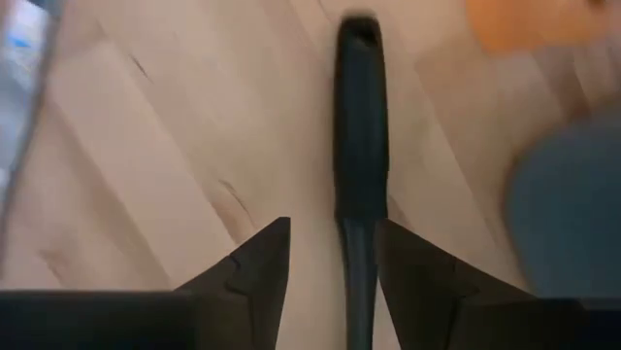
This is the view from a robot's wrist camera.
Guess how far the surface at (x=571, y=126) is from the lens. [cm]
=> 19.4 centimeters
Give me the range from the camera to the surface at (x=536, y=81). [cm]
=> 19.0 centimeters
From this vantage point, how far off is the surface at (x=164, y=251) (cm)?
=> 17.8 centimeters
